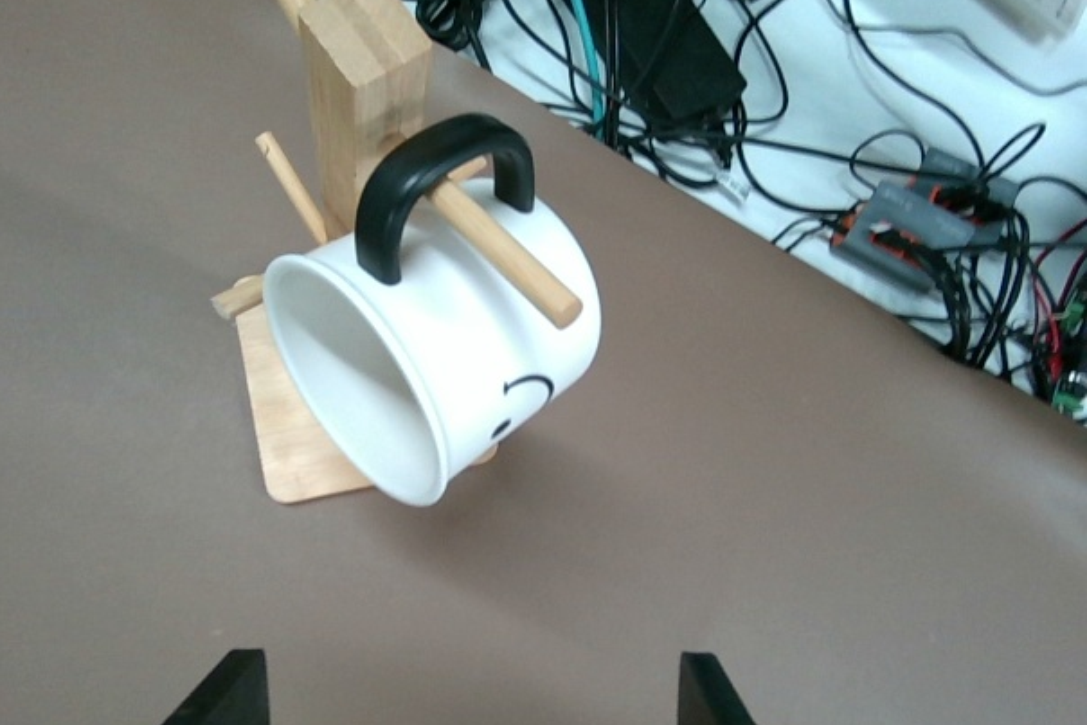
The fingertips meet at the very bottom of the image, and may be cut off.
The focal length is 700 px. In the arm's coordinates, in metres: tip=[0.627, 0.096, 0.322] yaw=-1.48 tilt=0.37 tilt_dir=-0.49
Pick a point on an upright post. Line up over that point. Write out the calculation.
Upright post: at (359, 78)
Where the gripper would land: (406, 622)
Gap right in the image ≈ -0.030 m
Gap up in the image ≈ 0.146 m
Image right, in the arm's axes = (cos(yaw), sin(yaw)) = (cos(-1.48), sin(-1.48)) = (0.091, -0.996)
Image up, in the arm's axes = (-sin(yaw), cos(yaw)) = (0.996, 0.091)
Move = gap right × image right + gap up × image up = -0.030 × (0.091, -0.996) + 0.146 × (0.996, 0.091) = (0.143, 0.043) m
Target = tip + move = (0.627, 0.096) + (0.143, 0.043) = (0.770, 0.139) m
Length of the move = √(0.143² + 0.043²) = 0.149 m
Lined up before the move (within 0.02 m)? 0.149 ≥ 0.02, so no
